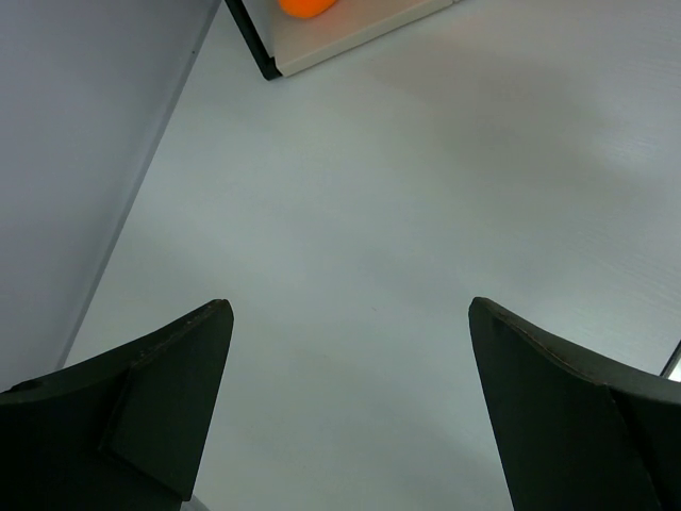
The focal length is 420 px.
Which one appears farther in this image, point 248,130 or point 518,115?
point 248,130

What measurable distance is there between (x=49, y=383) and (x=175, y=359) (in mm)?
30

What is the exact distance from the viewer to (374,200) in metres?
0.502

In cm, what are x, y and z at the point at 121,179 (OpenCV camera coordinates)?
(-35.3, -12.1, 65.0)

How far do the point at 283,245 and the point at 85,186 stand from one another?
1.055ft

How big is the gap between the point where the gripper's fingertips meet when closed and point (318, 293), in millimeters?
372

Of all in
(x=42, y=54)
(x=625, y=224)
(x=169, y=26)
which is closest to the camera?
(x=625, y=224)

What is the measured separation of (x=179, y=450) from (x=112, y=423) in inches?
1.37

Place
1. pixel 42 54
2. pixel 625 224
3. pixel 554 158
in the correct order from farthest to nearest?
1. pixel 42 54
2. pixel 554 158
3. pixel 625 224

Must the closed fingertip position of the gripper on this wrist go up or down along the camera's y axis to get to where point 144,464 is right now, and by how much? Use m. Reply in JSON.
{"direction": "down", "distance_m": 0.026}

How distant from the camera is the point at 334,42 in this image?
1.677 ft

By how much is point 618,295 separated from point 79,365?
1.467ft

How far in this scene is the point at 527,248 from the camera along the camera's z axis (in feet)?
1.421

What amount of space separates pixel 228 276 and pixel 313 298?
13.4cm

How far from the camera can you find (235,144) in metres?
0.587

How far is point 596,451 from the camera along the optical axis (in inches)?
2.85

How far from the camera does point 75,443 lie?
6.7cm

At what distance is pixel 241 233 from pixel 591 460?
0.536 meters

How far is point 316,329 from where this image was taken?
20.28 inches

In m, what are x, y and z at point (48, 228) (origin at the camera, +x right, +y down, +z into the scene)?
(-0.426, -0.040, 0.588)

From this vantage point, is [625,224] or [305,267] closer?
[625,224]

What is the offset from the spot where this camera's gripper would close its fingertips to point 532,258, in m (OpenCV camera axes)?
(0.193, -0.017, 0.281)

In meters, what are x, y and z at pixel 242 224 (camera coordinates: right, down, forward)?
(-0.143, -0.044, 0.571)

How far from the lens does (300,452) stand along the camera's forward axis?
509 millimetres

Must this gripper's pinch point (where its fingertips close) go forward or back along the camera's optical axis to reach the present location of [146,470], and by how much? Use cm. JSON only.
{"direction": "back", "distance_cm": 6.0}

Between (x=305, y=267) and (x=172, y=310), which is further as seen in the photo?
(x=172, y=310)

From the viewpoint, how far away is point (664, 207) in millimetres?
391
